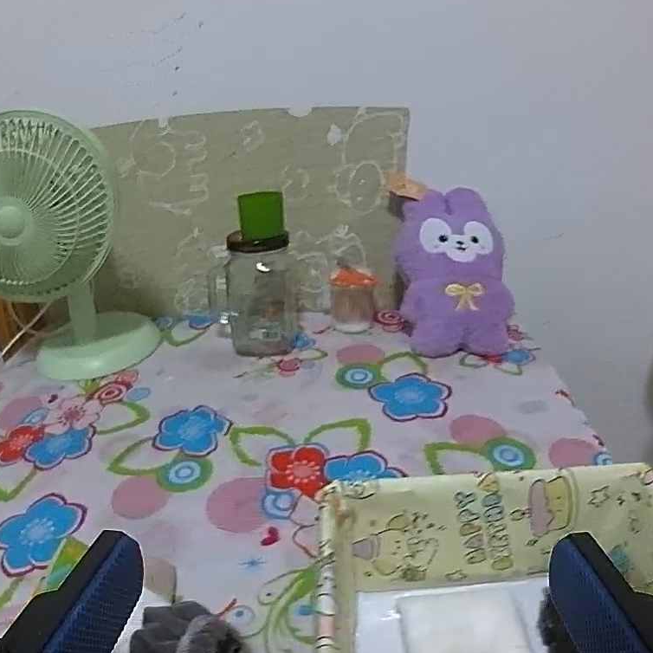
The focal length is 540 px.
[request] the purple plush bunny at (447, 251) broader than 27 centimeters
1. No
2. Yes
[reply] 1
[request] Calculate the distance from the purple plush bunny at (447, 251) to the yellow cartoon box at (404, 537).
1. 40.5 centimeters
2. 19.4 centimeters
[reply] 1
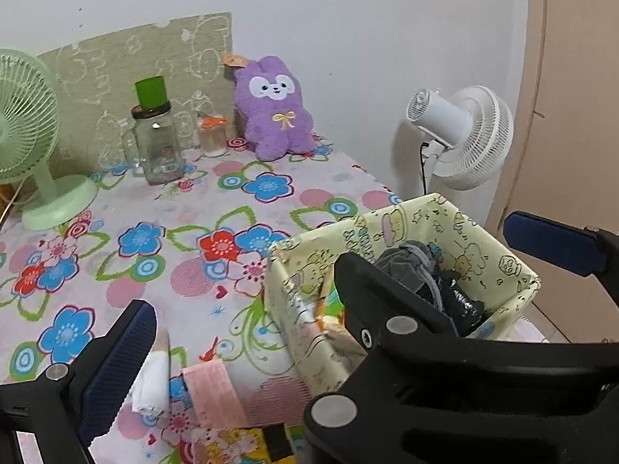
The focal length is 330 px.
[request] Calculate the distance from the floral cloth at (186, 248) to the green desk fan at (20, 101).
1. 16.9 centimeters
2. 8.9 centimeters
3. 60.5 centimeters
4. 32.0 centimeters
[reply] 4
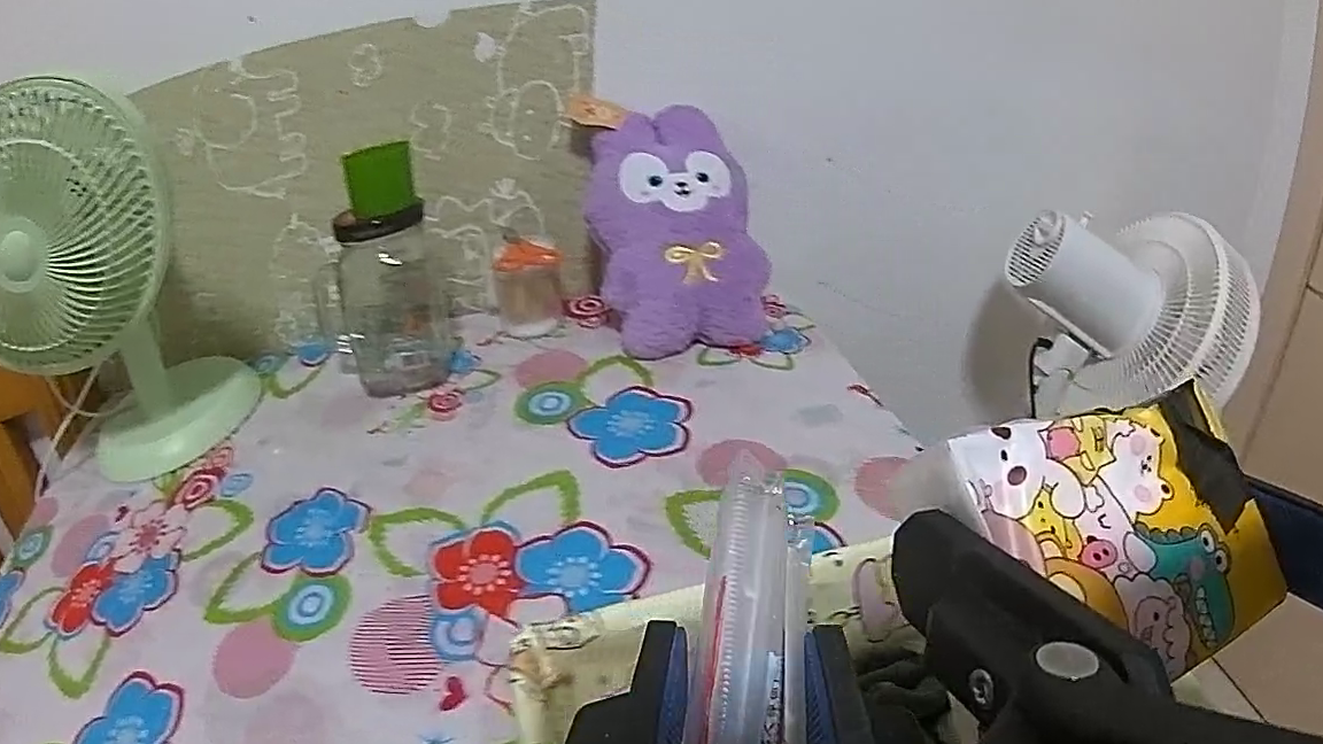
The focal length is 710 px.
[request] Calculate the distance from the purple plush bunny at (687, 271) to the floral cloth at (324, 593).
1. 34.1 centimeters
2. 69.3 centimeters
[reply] 1
